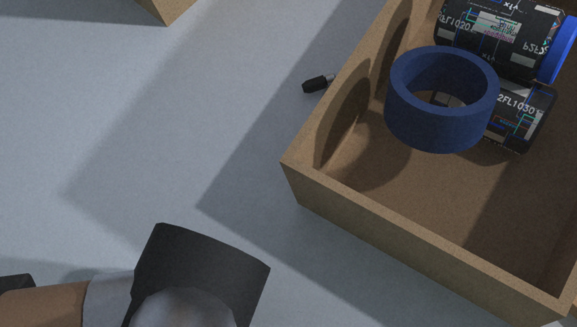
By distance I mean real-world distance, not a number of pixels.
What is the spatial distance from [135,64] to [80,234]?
9.36 inches

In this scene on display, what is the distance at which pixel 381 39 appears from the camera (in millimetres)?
531

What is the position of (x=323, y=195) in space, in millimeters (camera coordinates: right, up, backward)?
(33, -30, -482)

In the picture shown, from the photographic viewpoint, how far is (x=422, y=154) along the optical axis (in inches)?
22.60

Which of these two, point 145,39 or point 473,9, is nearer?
point 473,9

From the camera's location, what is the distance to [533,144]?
0.558 m

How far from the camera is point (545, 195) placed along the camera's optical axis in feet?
1.752

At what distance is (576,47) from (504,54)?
0.584ft

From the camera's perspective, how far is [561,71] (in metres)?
0.587

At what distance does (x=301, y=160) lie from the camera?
0.491m

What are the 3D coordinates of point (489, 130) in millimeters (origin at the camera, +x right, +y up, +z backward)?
(205, 34, -523)

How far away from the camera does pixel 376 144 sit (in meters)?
0.588

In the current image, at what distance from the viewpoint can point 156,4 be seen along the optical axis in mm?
671

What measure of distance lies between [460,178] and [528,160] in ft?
0.244

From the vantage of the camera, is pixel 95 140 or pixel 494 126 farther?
pixel 95 140

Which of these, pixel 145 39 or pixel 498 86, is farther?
pixel 145 39

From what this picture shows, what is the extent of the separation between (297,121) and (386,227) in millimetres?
211
